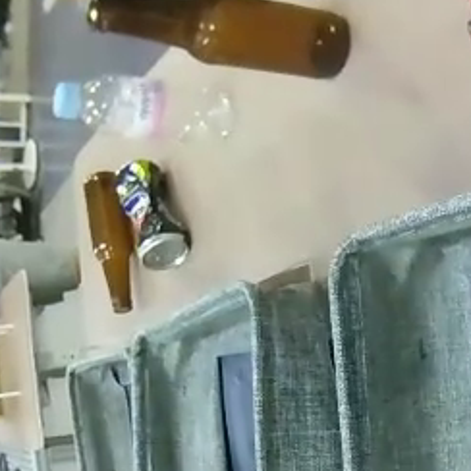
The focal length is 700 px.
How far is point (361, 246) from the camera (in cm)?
38.3
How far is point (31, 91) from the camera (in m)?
4.907
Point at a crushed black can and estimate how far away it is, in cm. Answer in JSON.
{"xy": [161, 238], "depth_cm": 74.8}
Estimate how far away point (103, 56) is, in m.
3.481
